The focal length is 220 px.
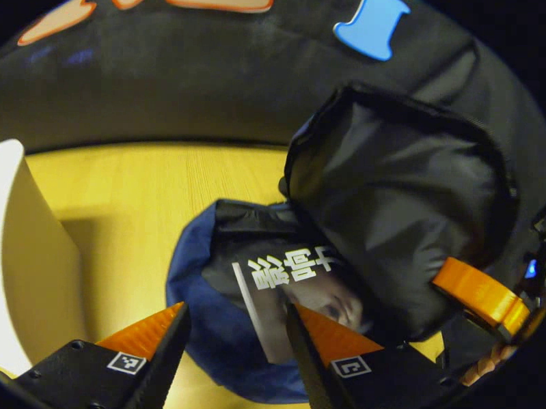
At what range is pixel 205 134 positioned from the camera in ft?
1.33

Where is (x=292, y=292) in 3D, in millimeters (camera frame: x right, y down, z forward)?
(26, 118, 241)

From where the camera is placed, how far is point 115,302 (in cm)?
20.1

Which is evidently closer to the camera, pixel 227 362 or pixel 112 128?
pixel 227 362

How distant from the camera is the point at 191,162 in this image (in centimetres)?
41.5

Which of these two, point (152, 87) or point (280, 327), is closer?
point (280, 327)

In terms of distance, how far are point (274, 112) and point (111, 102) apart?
303 millimetres

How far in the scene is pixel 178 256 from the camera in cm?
22.0

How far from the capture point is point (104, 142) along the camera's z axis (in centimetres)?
32.3

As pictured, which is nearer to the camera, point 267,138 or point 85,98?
point 85,98

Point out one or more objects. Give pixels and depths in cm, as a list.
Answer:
- book [284, 291]: 23.9 cm
- yellow table [134, 188]: 33.3 cm

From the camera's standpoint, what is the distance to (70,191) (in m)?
0.28

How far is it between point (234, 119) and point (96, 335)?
1.521ft

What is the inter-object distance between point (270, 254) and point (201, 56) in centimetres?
34.1

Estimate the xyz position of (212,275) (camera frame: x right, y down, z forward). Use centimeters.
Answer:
(-7.1, 9.5, 23.8)

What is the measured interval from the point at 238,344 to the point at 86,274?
9.25 inches

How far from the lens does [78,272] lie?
0.625 ft

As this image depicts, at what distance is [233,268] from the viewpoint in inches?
9.81
